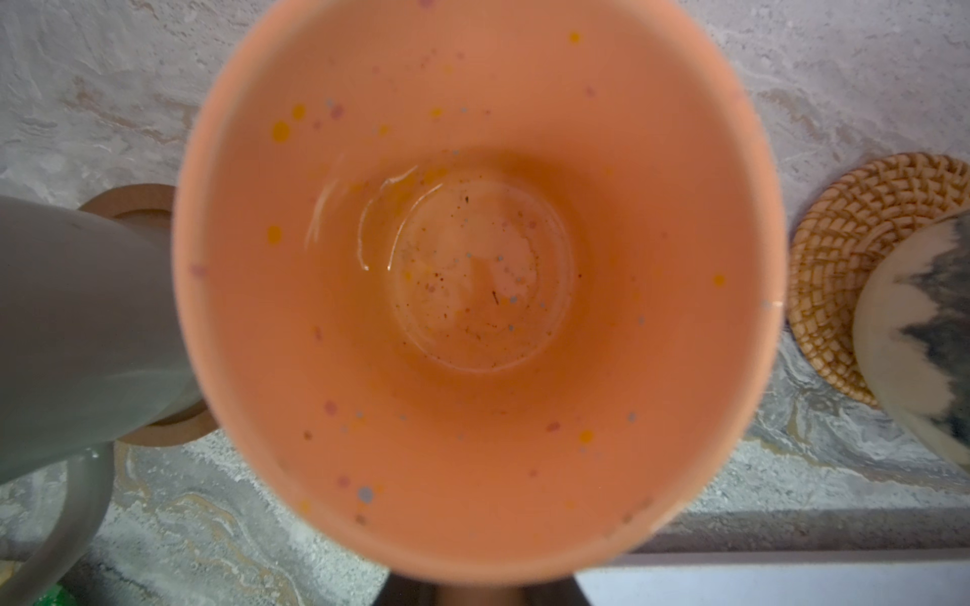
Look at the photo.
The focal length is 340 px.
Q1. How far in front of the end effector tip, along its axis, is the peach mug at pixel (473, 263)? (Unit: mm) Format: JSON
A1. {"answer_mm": 63}

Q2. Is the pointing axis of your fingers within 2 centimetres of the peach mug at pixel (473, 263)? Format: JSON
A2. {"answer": false}

